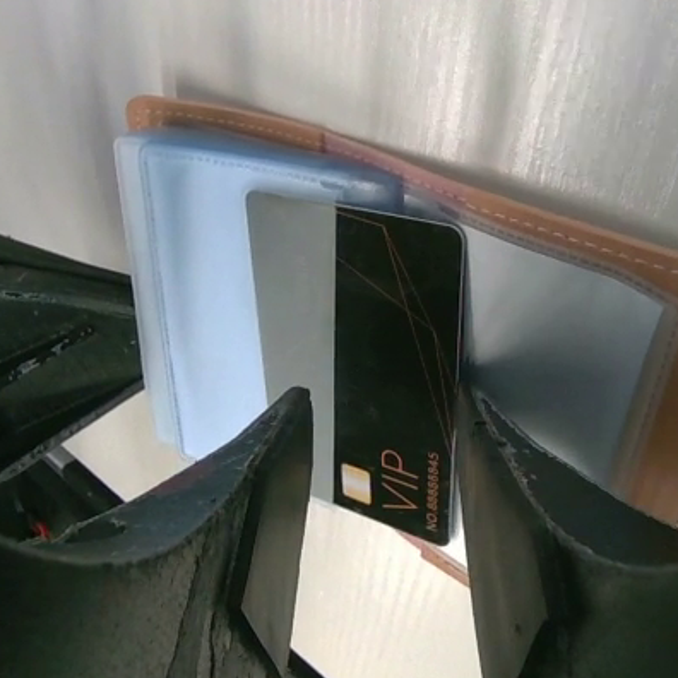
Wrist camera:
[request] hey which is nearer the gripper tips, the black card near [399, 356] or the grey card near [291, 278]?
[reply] The black card.
